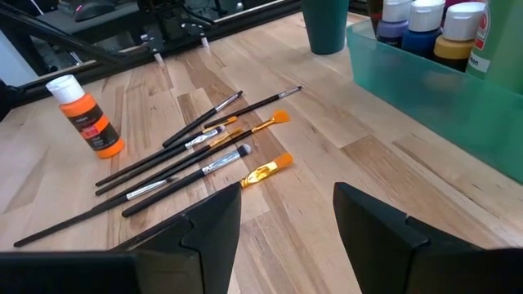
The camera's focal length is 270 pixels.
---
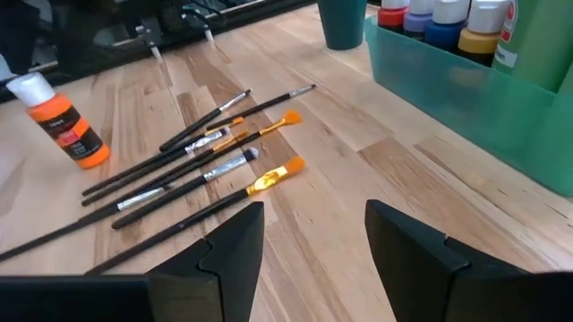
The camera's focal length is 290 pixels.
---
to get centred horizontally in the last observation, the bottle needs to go right.
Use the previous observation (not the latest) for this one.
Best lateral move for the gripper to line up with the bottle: left.
